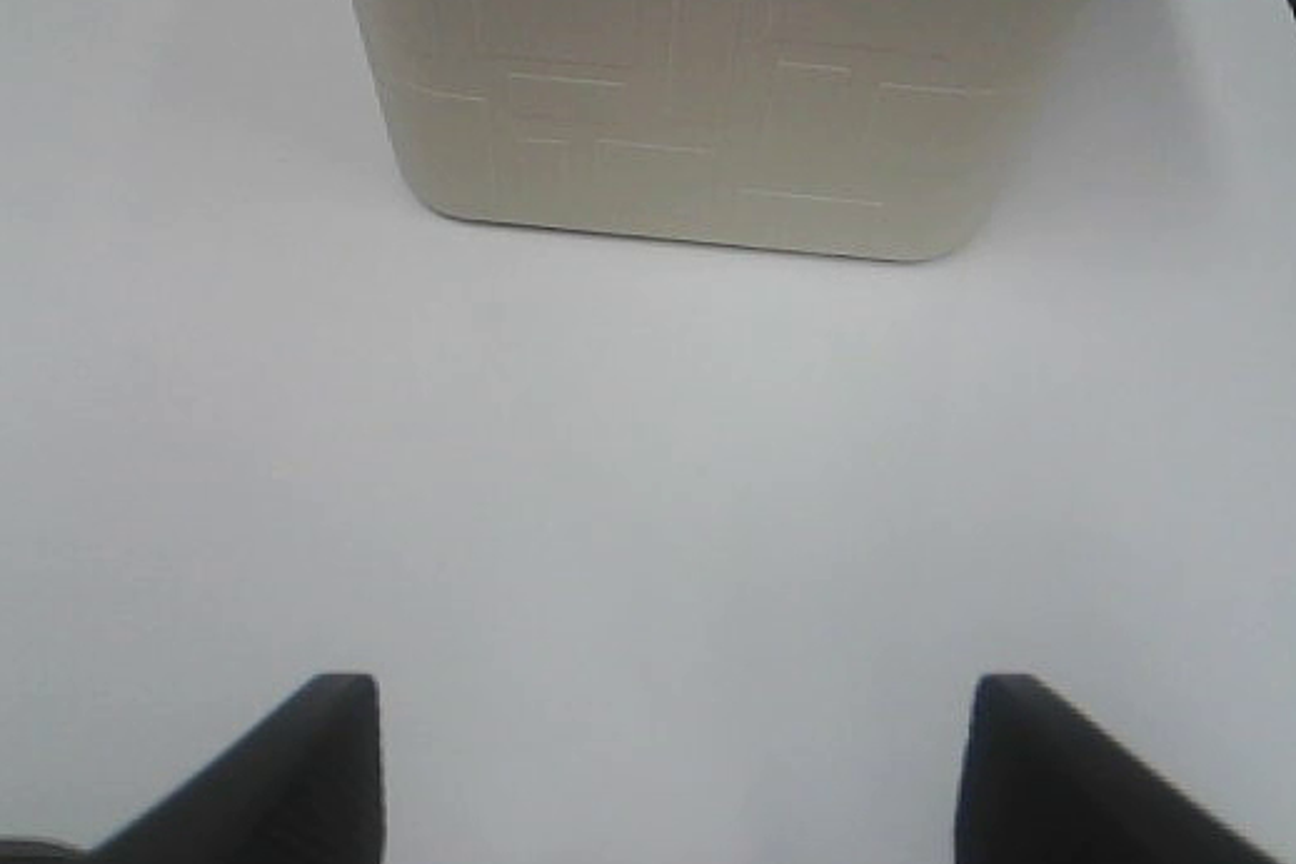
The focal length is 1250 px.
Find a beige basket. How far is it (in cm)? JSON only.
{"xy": [735, 63], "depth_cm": 37.5}
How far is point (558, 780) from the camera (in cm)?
35.3
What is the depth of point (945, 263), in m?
0.464
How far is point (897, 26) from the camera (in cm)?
35.7
